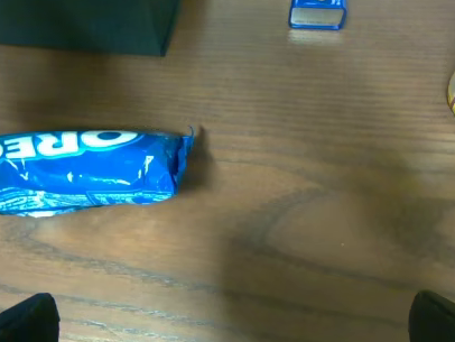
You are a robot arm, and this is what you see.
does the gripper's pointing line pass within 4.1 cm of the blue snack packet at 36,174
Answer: no
